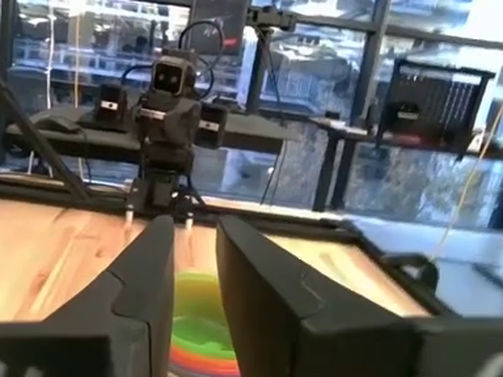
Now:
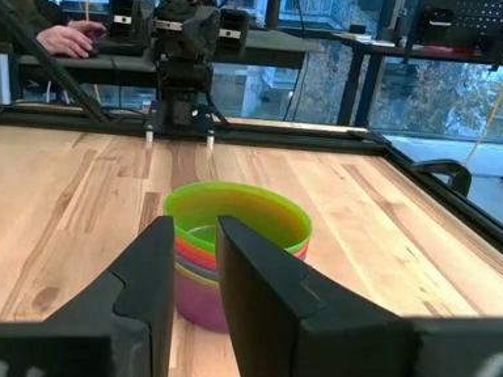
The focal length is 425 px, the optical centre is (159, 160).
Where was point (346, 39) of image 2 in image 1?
[322, 124]
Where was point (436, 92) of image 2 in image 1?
[408, 175]
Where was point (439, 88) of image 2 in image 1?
[411, 172]
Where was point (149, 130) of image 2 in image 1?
[130, 209]
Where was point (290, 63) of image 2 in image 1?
[268, 148]
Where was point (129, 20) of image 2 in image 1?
[115, 106]
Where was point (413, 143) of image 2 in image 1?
[388, 226]
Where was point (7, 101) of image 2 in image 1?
out of view
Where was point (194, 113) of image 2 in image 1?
[174, 194]
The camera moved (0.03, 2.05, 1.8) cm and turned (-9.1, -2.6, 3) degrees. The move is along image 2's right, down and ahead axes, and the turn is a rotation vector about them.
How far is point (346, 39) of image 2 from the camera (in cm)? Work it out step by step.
Match in image 1: (322, 124)
Lens distortion: small
Corrected for the turn = (322, 124) rotated by (9.1, 2.6, -3) degrees = (346, 44)
Disparity in y = 44 - 39 = 5 px, too small to triangulate
Estimated depth ≈ 255.2 cm
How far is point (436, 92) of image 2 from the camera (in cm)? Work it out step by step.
Match in image 1: (408, 175)
Lens distortion: small
Corrected for the turn = (408, 175) rotated by (9.1, 2.6, -3) degrees = (436, 93)
Disparity in y = 93 - 92 = 1 px, too small to triangulate
Estimated depth ≈ 345.7 cm
